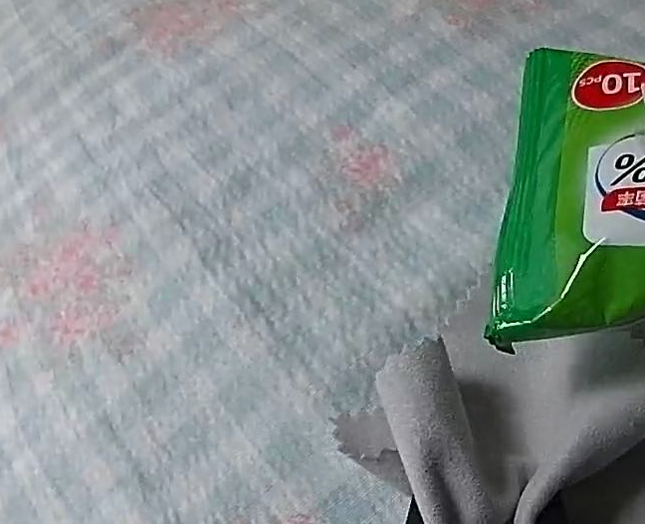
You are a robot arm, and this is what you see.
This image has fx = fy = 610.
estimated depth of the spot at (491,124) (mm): 166
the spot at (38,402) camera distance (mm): 159
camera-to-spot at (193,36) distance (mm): 221
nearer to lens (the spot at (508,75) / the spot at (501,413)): spot at (501,413)
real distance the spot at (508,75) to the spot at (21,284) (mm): 164
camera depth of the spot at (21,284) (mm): 182
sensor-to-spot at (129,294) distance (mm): 167
